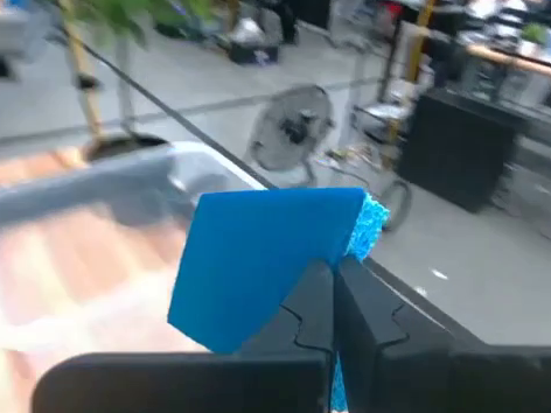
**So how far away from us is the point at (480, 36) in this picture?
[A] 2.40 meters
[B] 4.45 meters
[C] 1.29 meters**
[A] 2.40 meters

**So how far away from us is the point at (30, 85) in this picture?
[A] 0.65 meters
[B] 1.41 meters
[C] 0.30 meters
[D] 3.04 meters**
[D] 3.04 meters

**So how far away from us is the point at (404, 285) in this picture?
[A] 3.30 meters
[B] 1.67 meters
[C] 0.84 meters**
[B] 1.67 meters

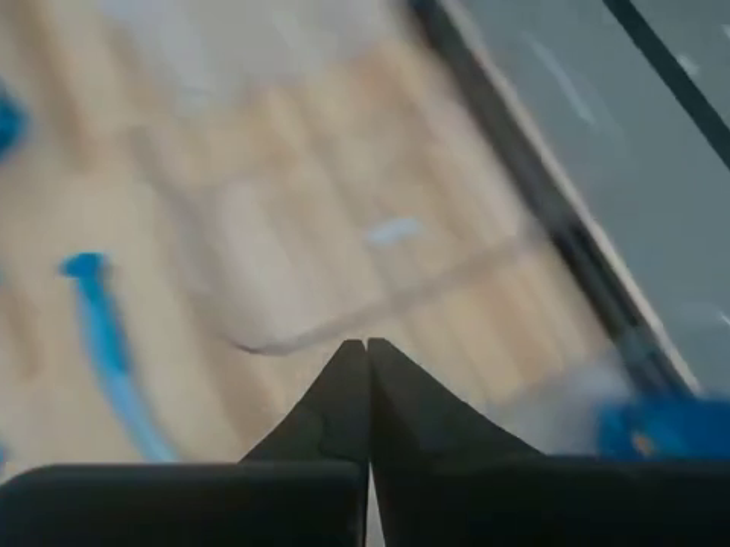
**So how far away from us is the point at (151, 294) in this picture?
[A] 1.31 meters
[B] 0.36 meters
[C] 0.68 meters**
[B] 0.36 meters

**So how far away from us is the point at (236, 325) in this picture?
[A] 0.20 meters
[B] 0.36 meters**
[B] 0.36 meters

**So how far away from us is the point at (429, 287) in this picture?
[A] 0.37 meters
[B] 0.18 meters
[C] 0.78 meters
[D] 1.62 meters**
[A] 0.37 meters

